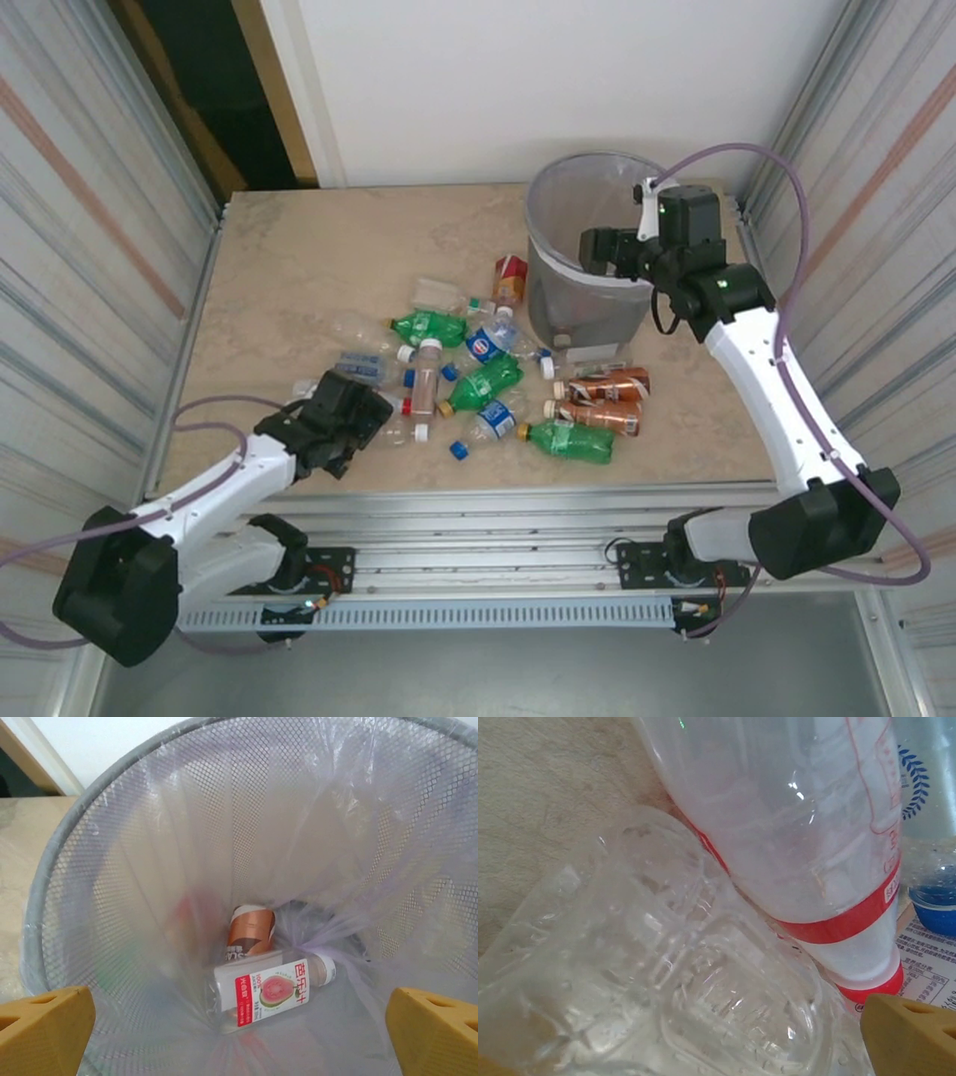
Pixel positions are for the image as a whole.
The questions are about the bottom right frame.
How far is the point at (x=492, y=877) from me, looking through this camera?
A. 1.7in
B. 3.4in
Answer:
B
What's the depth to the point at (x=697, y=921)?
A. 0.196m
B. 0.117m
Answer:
B
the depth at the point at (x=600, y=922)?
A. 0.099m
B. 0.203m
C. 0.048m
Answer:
A
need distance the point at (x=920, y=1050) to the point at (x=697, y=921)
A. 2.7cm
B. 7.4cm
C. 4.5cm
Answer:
B
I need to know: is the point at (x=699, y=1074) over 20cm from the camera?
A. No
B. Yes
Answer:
A
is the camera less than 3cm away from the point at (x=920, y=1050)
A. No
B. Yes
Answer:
A
